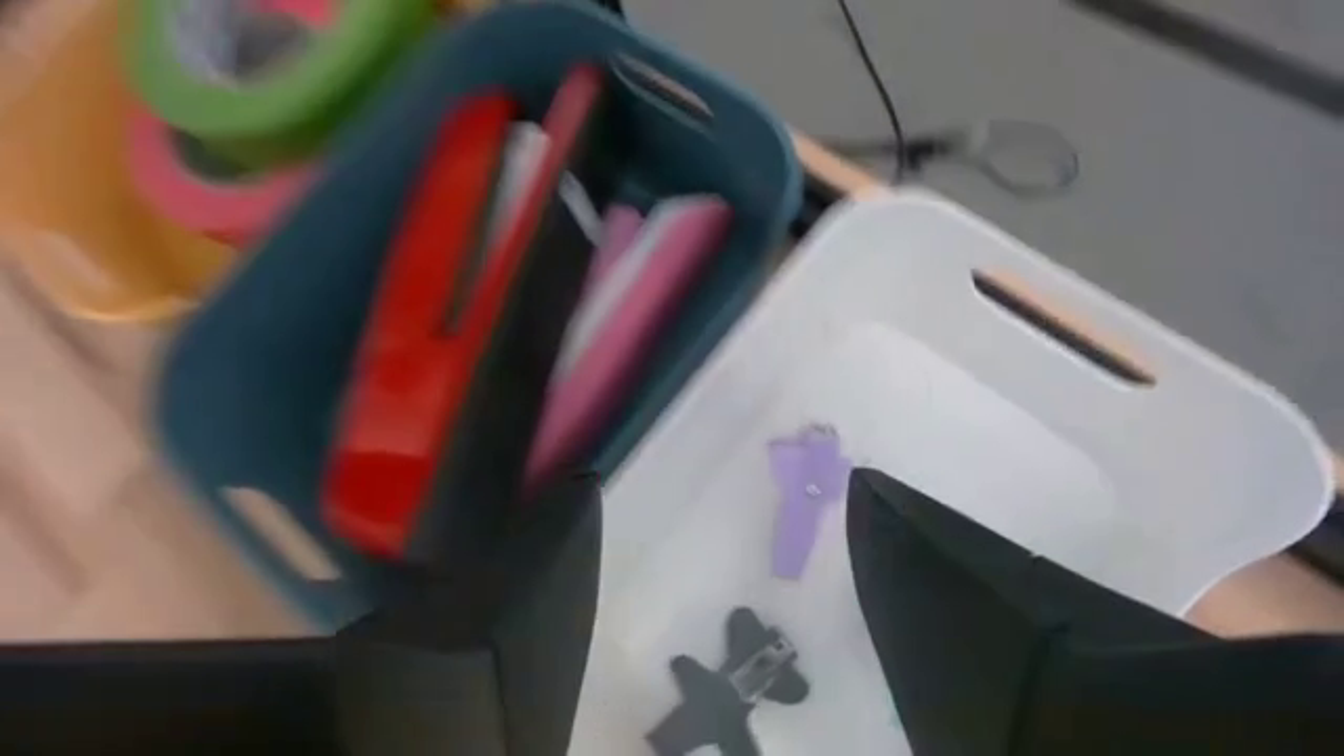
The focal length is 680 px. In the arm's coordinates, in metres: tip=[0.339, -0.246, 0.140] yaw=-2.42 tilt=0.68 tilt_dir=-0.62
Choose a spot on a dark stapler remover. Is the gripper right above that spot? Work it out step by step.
Dark stapler remover: at (736, 673)
Where the gripper would land: (768, 551)
Gap right in the picture ≈ -0.013 m
Gap up in the picture ≈ -0.042 m
Picture right, in the arm's axes = (cos(yaw), sin(yaw)) = (cos(-2.42), sin(-2.42)) = (-0.751, -0.661)
Picture up, in the arm's axes = (-sin(yaw), cos(yaw)) = (0.661, -0.751)
Move = gap right × picture right + gap up × picture up = -0.013 × (-0.751, -0.661) + (-0.042) × (0.661, -0.751) = (-0.018, 0.040) m
Target = tip + move = (0.339, -0.246) + (-0.018, 0.040) = (0.321, -0.206) m
Length of the move = √((-0.018)² + 0.040²) = 0.044 m
Lined up (within 0.02 m)? 0.044 ≥ 0.02, so no
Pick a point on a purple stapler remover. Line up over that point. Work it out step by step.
Purple stapler remover: at (805, 496)
Where the gripper would land: (768, 551)
Gap right in the picture ≈ 0.014 m
Gap up in the picture ≈ 0.019 m
Picture right, in the arm's axes = (cos(yaw), sin(yaw)) = (cos(-2.42), sin(-2.42)) = (-0.751, -0.661)
Picture up, in the arm's axes = (-sin(yaw), cos(yaw)) = (0.661, -0.751)
Move = gap right × picture right + gap up × picture up = 0.014 × (-0.751, -0.661) + 0.019 × (0.661, -0.751) = (0.002, -0.024) m
Target = tip + move = (0.339, -0.246) + (0.002, -0.024) = (0.341, -0.270) m
Length of the move = √(0.002² + (-0.024)²) = 0.024 m
Lined up already (within 0.02 m)? 0.024 ≥ 0.02, so no
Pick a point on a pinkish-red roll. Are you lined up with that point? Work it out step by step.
Pinkish-red roll: at (200, 185)
Where the gripper would land: (768, 551)
Gap right in the picture ≈ -0.220 m
Gap up in the picture ≈ 0.140 m
Picture right, in the arm's axes = (cos(yaw), sin(yaw)) = (cos(-2.42), sin(-2.42)) = (-0.751, -0.661)
Picture up, in the arm's axes = (-sin(yaw), cos(yaw)) = (0.661, -0.751)
Move = gap right × picture right + gap up × picture up = -0.220 × (-0.751, -0.661) + 0.140 × (0.661, -0.751) = (0.258, 0.040) m
Target = tip + move = (0.339, -0.246) + (0.258, 0.040) = (0.597, -0.206) m
Length of the move = √(0.258² + 0.040²) = 0.261 m
Lined up (within 0.02 m)? 0.261 ≥ 0.02, so no
